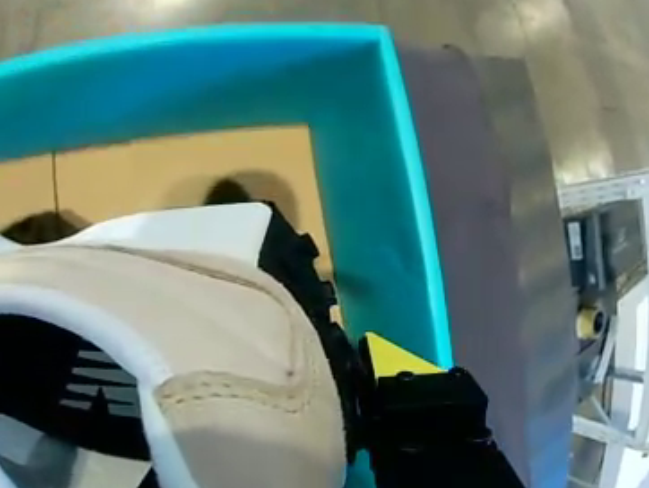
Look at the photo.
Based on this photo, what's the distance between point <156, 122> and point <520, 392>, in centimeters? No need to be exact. 46cm
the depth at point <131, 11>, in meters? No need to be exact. 0.93m
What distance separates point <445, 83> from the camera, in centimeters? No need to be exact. 35cm
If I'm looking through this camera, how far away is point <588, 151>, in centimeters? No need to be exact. 162cm
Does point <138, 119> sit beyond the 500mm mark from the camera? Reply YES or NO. NO
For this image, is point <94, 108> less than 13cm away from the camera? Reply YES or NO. NO
